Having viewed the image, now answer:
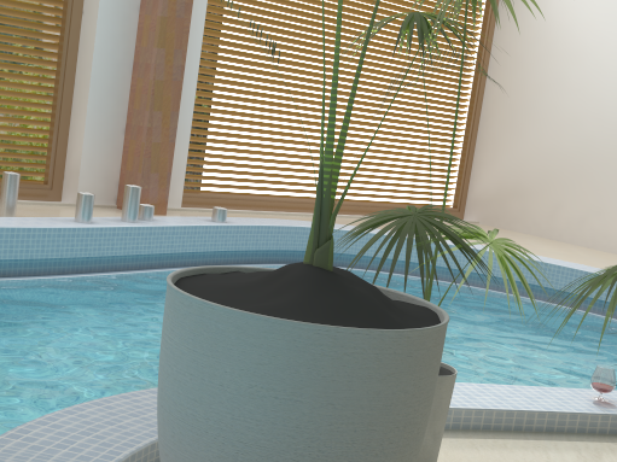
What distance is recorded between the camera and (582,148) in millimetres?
11401

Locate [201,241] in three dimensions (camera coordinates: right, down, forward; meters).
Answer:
(-0.80, 0.08, 8.01)

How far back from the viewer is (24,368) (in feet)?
15.7

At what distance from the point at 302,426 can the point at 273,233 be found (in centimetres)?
645

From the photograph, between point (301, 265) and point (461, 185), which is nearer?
point (301, 265)

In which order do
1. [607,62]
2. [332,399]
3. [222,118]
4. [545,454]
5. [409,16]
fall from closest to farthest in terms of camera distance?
1. [332,399]
2. [409,16]
3. [545,454]
4. [222,118]
5. [607,62]

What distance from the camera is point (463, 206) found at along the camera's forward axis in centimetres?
1247

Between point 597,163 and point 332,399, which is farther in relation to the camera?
point 597,163

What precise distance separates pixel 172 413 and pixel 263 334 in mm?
324

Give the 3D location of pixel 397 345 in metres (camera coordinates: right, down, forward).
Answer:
(0.19, 0.24, 2.24)

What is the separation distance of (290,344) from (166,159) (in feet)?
22.1

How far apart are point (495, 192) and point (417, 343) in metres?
10.1

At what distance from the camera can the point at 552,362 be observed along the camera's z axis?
6501mm

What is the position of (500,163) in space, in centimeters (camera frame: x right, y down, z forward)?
(219, -77, 1216)

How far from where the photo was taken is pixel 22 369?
15.6 ft

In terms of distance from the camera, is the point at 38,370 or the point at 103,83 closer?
the point at 38,370

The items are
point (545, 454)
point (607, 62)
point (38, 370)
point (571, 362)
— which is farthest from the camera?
point (607, 62)

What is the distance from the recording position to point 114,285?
6.96 m

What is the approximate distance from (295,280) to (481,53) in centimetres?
1025

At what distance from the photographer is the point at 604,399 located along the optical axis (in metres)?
4.27

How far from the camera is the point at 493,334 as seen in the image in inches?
280

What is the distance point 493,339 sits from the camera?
6954 millimetres

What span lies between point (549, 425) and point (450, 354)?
7.69 feet
